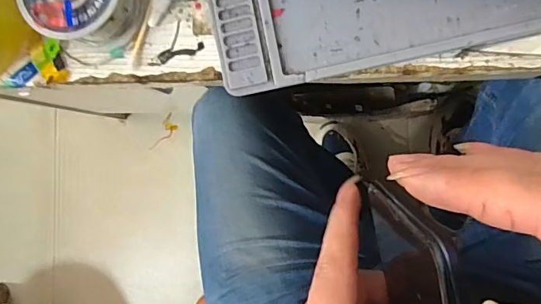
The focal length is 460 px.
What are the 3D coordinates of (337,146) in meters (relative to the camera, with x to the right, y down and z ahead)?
(0.132, -0.011, 0.896)

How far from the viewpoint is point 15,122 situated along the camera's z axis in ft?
3.572

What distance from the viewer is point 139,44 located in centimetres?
24.7

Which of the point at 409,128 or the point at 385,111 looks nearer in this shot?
the point at 385,111

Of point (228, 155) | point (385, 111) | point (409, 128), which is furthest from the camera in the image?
point (409, 128)

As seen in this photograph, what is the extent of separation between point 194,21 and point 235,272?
293 millimetres

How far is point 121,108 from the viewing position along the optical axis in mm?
1023

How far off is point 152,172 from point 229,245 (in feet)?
2.120

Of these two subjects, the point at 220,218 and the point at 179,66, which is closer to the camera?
the point at 179,66

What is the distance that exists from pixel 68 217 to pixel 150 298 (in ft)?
0.892

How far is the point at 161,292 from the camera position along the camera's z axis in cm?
108.1

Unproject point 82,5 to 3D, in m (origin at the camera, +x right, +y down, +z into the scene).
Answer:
(-0.089, -0.070, 0.220)

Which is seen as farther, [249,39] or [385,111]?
[385,111]

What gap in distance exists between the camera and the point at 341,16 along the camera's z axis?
0.221m

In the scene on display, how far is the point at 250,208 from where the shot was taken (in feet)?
1.596

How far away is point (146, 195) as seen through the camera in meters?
1.090

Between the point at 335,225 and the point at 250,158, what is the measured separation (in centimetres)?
28.8

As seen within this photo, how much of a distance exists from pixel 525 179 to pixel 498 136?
0.424m

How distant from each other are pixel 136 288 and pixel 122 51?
0.918 metres

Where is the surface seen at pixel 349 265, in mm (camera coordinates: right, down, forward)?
(38, 54, 217)

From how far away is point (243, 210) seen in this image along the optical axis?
48.6 cm

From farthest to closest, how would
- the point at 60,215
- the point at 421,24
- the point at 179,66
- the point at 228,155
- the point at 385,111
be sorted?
the point at 60,215
the point at 385,111
the point at 228,155
the point at 179,66
the point at 421,24

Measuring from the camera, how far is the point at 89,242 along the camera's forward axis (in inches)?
43.98
